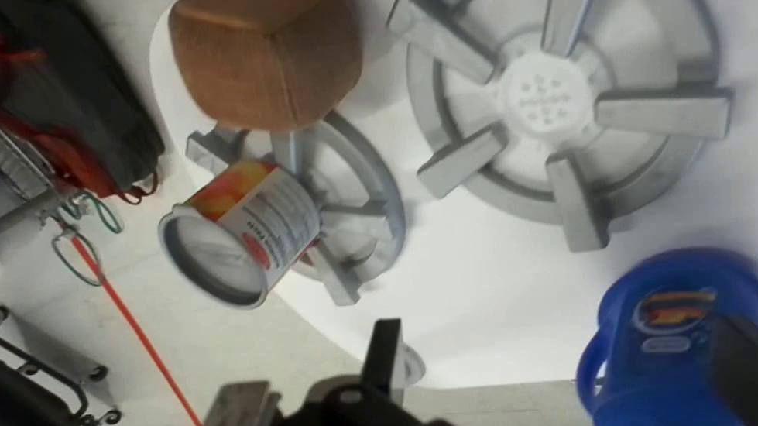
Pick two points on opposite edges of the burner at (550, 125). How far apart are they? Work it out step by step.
Physical span ≈ 13.5 cm
Edges: (420, 125), (728, 125)
Apparent span = 728 − 420 = 308 px
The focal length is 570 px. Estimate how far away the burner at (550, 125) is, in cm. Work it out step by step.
Distance from the camera = focal length × physical span ÷ apparent span = 570 × 13.5 ÷ 308 = 25.0 cm
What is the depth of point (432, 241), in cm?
33.1
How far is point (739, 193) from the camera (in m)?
0.245
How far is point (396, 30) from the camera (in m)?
0.241
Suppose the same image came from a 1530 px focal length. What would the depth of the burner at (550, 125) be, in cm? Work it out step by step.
Distance from the camera = focal length × physical span ÷ apparent span = 1530 × 13.5 ÷ 308 = 67.1 cm
